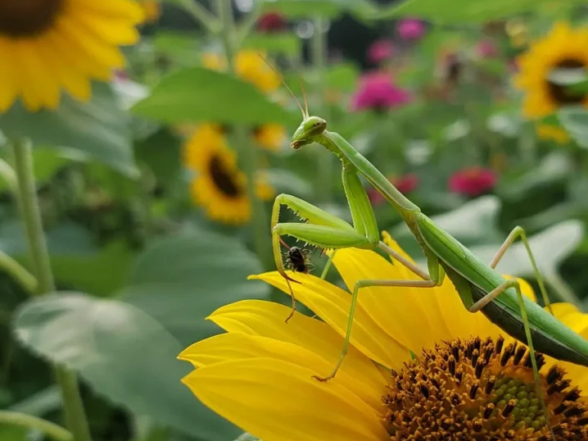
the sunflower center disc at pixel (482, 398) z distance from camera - 19cm
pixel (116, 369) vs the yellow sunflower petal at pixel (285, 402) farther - pixel (116, 369)
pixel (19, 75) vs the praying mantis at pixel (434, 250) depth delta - 10cm
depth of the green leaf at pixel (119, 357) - 23cm
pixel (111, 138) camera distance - 31cm
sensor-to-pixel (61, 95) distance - 32cm
